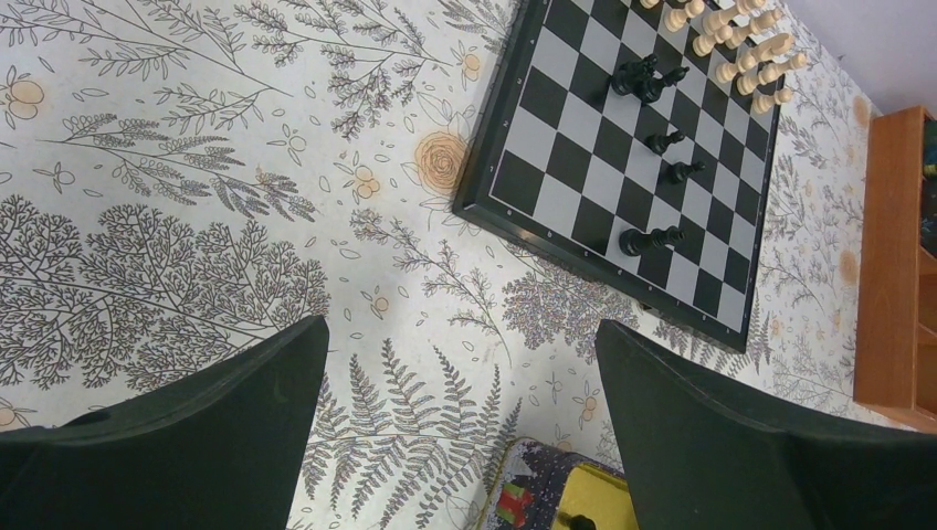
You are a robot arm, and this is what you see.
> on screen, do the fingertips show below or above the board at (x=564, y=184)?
Below.
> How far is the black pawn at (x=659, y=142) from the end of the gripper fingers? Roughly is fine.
11in.
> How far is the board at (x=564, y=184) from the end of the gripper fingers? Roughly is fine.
7in.
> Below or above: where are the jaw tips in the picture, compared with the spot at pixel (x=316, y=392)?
Above.
